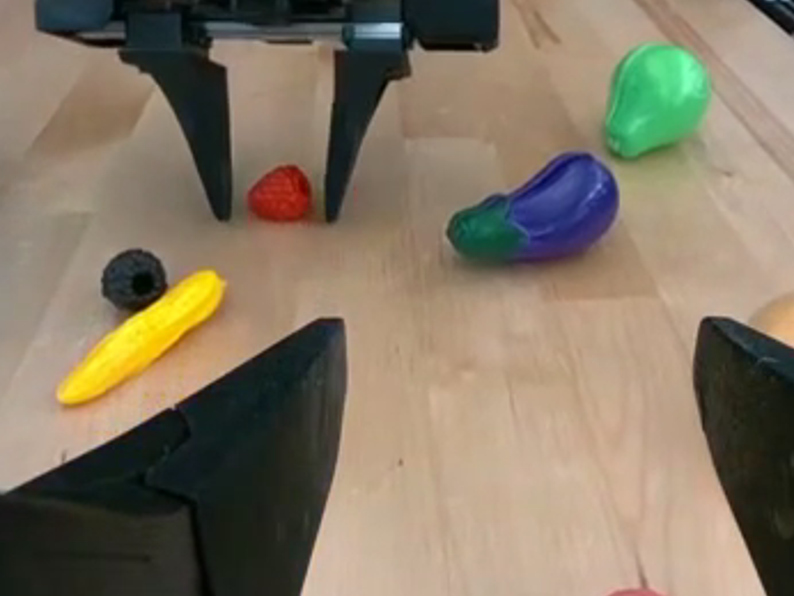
### In pixel coordinates, is x of the red strawberry located at x=281, y=195 minus x of the purple eggplant positive or negative?
[A] positive
[B] negative
[B] negative

### Which would survive longer if the image were gradually cropped from the left: the red strawberry located at x=281, y=195 or the purple eggplant?
[A] the purple eggplant
[B] the red strawberry
[A] the purple eggplant

